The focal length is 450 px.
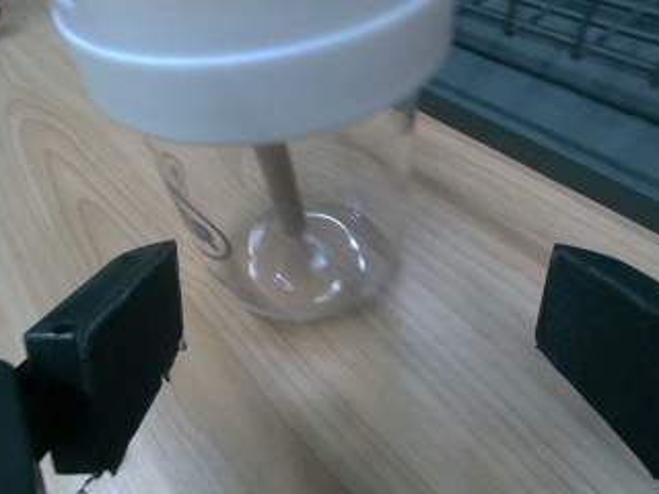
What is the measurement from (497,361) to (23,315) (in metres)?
0.17

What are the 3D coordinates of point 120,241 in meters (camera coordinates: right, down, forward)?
(-0.087, -0.002, 0.182)

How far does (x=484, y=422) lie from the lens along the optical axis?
0.430 feet

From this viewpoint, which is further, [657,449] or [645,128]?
[645,128]

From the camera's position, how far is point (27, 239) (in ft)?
0.61

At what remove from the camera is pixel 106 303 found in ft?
0.22

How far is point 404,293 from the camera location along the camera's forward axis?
0.524 ft

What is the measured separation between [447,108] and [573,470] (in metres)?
0.15

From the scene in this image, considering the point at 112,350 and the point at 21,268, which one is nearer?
the point at 112,350

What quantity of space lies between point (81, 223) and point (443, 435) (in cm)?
16.7

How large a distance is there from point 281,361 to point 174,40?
4.15 inches

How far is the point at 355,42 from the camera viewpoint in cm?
6.9

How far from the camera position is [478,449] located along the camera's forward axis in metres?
0.13

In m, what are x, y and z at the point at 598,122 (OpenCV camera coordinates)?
(0.107, -0.050, 0.182)

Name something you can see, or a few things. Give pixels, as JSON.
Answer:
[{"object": "clear jar", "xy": [307, 221]}]

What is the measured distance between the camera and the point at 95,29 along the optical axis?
73 millimetres

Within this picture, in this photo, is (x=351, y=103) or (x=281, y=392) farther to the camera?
(x=281, y=392)

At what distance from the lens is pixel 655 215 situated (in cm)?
16.6
